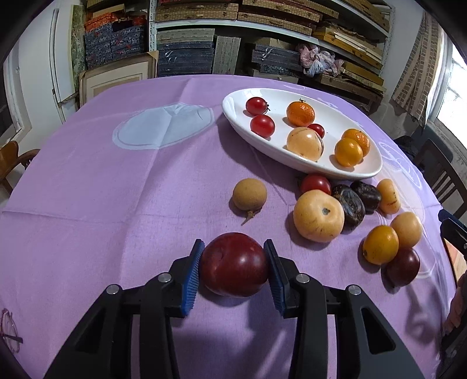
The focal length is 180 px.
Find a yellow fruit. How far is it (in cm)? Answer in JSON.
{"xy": [381, 241], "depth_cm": 11.4}
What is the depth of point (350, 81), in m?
0.971
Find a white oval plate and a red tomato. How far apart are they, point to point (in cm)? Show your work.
White oval plate: pixel (334, 123), depth ≈ 29.3 cm
Red tomato: pixel (261, 124), depth ≈ 20.2 cm
Difference across the image ≈ 17.6 cm
Depth difference = 29.3 − 20.2 = 9.1 cm
Straight-line distance = √(difference across the image² + depth difference²) = √(17.6² + 9.1²) = 19.8 cm
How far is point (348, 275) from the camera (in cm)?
12.3
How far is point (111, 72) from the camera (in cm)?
78.4
